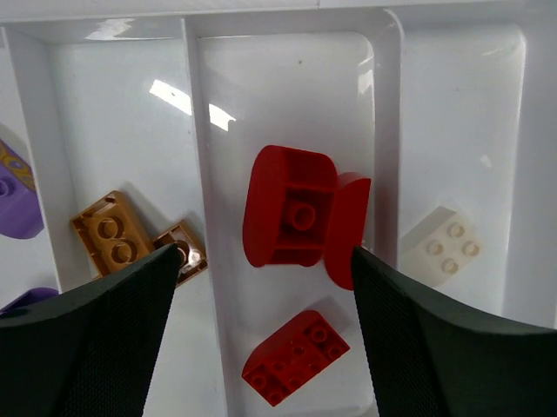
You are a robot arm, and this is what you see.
to reach the purple lego at pixel (20, 210) do the jaws go right? Return a boolean.
False

Lateral offset direction of the red lego at pixel (306, 345) relative to the TCP: left or right?
right

Tell me the along-axis distance from the gripper's tips to the purple lego at pixel (20, 210). Answer in inches. Digits only.
1.3

